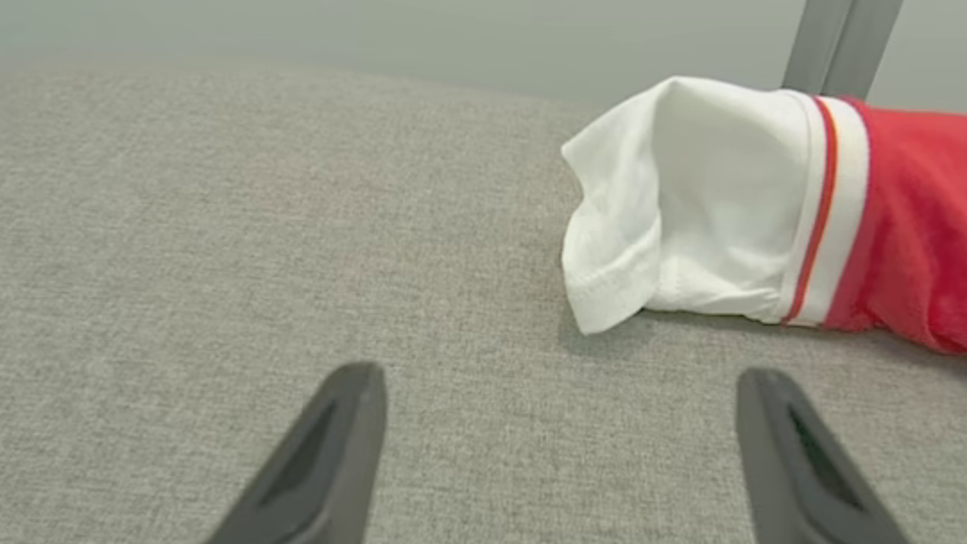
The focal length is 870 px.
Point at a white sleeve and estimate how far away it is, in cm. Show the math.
Location: (713, 165)
Edges: (581, 204), (858, 204)
Size in the image = 858 − 581 = 277 px
True size ≈ 8.1 cm
Depth = focal length × true size ÷ size in the image = 870 × 8.1 ÷ 277 = 25.4 cm
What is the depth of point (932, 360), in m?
0.283
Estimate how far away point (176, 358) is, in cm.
24.7
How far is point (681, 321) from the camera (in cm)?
28.5
